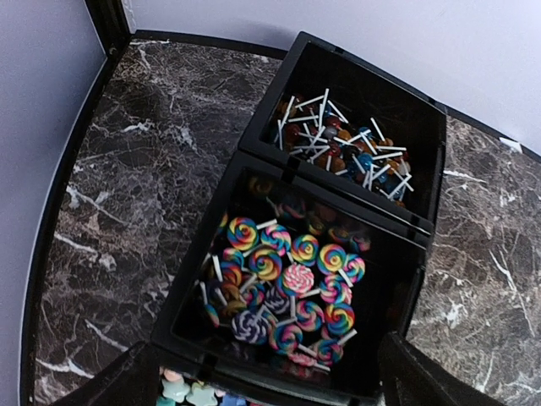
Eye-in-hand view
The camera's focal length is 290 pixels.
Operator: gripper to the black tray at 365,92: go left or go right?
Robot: Right
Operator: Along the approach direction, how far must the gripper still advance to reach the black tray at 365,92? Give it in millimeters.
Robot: 184 mm
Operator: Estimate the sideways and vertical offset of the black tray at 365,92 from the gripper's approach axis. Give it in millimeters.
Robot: Right: 84 mm, up: 83 mm
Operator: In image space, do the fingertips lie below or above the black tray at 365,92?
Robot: Below
